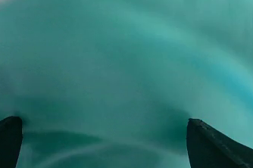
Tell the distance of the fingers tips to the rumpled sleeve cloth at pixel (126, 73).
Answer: Distance is 2.9cm.
